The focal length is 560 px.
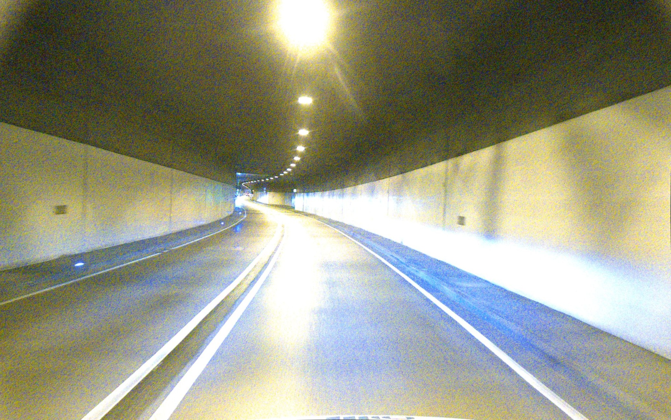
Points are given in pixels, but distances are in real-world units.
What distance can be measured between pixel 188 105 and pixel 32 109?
29.1ft

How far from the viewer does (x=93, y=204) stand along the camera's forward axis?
15362 mm

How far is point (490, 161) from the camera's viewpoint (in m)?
11.7

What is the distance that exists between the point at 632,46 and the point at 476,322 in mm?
3807

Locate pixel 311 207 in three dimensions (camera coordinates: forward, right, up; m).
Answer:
(72.07, -3.79, -0.15)

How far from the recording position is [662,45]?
599 centimetres

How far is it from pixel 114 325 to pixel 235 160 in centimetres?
4285

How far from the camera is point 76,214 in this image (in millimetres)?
14241

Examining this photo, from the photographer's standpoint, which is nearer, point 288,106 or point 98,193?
point 98,193

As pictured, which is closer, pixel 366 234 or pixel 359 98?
pixel 359 98

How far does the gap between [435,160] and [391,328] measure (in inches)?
404

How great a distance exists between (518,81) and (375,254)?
28.8 ft

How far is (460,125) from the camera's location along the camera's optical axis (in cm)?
1428

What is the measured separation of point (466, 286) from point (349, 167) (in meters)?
31.8

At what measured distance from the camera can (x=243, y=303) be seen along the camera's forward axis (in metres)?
8.82

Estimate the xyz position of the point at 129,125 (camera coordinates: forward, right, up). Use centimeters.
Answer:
(1824, -684, 251)

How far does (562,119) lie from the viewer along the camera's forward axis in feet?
27.5

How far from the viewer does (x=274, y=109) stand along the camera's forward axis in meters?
21.3

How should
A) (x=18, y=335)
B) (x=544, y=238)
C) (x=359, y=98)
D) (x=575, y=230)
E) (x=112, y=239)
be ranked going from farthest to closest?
(x=359, y=98) > (x=112, y=239) > (x=544, y=238) > (x=575, y=230) > (x=18, y=335)

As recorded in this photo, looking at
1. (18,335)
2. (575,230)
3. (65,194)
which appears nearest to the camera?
(18,335)

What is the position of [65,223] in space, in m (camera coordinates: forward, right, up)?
(13.63, -6.67, -0.40)

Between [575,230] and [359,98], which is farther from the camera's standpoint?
[359,98]

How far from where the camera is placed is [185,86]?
56.6 feet
